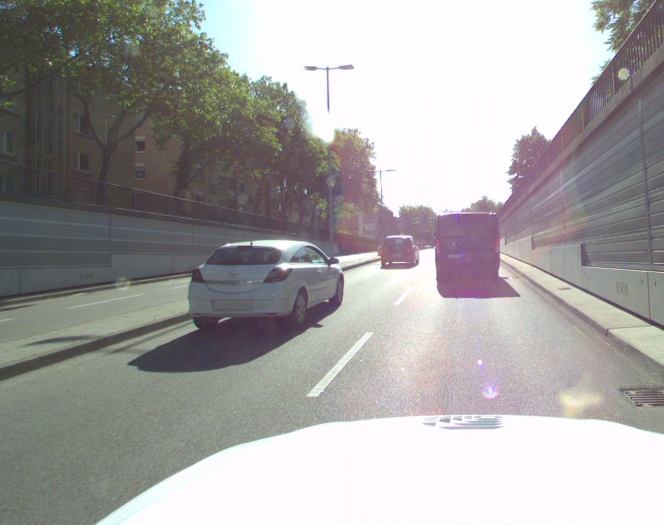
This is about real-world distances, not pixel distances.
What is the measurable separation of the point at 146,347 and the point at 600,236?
7839 millimetres

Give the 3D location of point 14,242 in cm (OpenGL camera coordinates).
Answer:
(-947, 72, -1841)

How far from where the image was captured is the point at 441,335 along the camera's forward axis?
716 centimetres

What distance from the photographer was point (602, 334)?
6522 mm

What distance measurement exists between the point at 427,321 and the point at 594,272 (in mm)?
3743

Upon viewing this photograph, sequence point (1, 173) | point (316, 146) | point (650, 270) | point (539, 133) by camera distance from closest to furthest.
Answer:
1. point (650, 270)
2. point (1, 173)
3. point (316, 146)
4. point (539, 133)

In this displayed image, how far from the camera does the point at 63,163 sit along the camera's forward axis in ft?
129

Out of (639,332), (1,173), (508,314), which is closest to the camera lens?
(639,332)

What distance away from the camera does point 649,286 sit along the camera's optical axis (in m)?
6.16

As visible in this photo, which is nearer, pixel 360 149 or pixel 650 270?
pixel 650 270

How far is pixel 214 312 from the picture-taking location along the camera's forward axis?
748cm

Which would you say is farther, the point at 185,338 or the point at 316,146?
the point at 316,146

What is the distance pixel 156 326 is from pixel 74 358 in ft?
5.57

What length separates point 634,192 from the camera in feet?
21.4

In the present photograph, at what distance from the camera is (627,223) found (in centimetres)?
702

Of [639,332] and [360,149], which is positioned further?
[360,149]

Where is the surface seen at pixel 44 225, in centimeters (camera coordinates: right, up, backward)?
(-918, 132, -1943)

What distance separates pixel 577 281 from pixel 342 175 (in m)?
56.7

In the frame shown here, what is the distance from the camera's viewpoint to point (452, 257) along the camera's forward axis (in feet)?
46.4

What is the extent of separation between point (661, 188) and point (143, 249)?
22314 mm

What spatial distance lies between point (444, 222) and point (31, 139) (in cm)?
3234

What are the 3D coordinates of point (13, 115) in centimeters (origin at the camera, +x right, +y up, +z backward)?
(-1900, 929, -3614)

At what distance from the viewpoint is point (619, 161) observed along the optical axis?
7.22m
